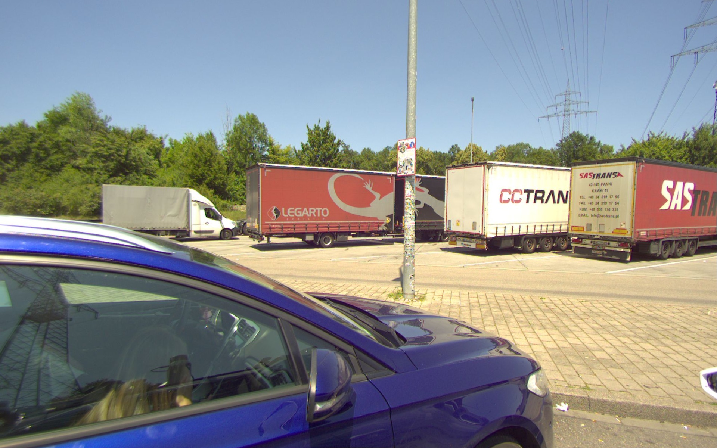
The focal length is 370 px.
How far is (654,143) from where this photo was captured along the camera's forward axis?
123ft

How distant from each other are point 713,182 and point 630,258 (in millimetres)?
8051

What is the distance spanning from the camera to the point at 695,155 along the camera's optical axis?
3542cm

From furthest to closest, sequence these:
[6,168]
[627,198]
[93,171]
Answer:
[6,168] → [93,171] → [627,198]

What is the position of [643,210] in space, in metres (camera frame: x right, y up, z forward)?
(11.20, 0.62, 14.59)

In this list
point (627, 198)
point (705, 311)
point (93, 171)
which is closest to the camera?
point (705, 311)

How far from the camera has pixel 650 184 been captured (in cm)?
1490

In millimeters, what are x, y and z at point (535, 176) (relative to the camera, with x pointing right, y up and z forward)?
(8292, 2286, 17485)

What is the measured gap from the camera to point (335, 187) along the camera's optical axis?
19.2 meters

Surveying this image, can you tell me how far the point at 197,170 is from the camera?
119ft

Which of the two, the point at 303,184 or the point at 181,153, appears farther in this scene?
the point at 181,153

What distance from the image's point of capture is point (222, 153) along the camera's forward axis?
44.0 metres

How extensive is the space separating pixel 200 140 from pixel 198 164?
7009mm

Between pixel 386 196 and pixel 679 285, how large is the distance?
13801 mm

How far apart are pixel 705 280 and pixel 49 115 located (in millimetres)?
57632

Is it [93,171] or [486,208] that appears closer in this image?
[486,208]

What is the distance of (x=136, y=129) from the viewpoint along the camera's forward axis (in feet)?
144

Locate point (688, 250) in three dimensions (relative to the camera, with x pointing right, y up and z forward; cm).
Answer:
(1608, -114, 1805)

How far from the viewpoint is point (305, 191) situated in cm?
1846

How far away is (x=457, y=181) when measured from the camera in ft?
55.9

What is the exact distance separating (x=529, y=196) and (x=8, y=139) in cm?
4871

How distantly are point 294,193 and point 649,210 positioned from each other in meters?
15.5
